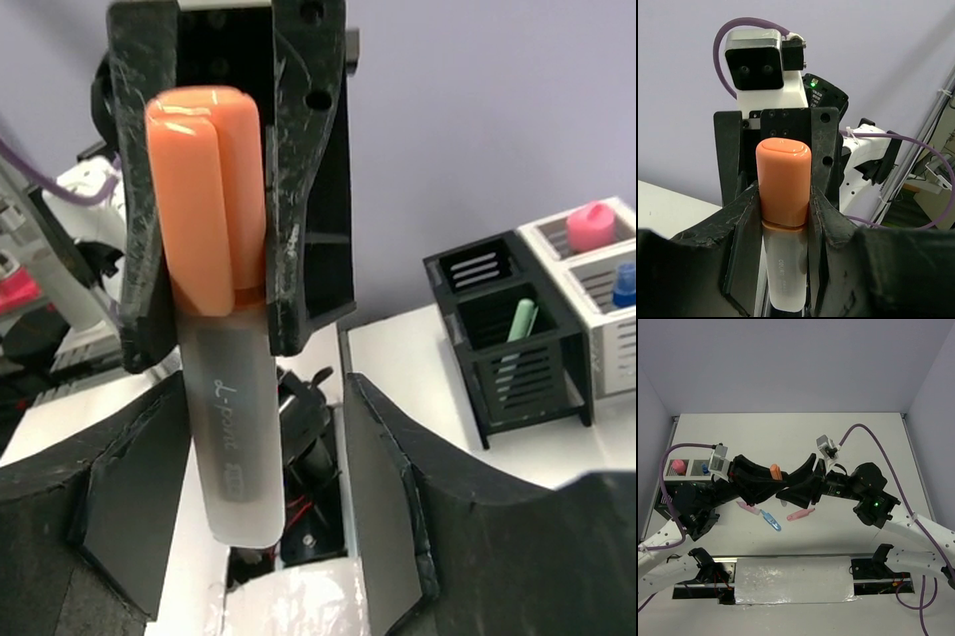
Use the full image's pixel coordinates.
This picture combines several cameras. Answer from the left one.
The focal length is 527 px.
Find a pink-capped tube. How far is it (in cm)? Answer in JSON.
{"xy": [592, 227], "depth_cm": 51.6}
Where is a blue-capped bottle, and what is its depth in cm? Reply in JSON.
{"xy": [627, 282], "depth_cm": 44.9}
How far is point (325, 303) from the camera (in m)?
0.164
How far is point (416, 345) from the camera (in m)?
0.703
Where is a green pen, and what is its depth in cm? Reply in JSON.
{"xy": [520, 322], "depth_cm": 51.3}
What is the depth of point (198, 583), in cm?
55.4
